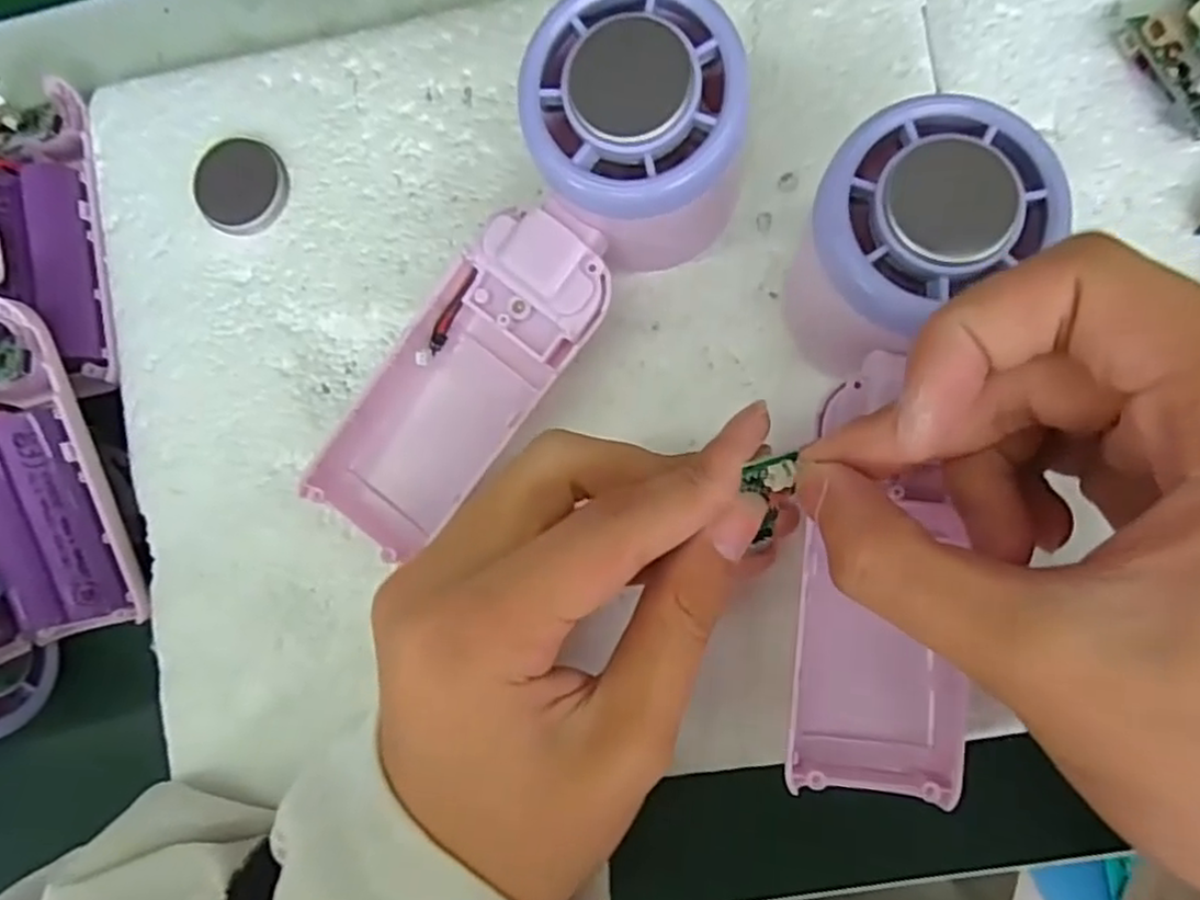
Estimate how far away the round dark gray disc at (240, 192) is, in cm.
24.3
